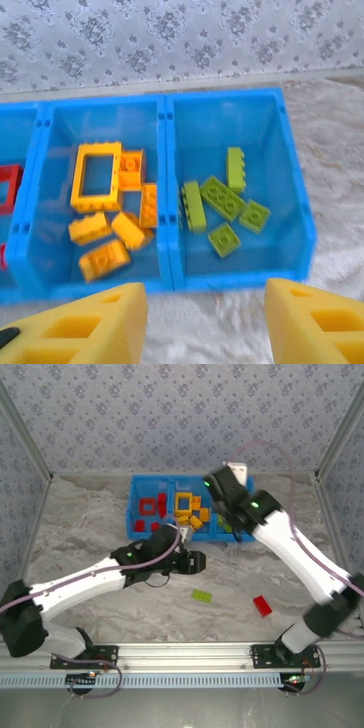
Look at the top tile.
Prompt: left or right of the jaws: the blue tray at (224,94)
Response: Right

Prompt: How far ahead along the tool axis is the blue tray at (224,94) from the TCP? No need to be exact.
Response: 33 cm

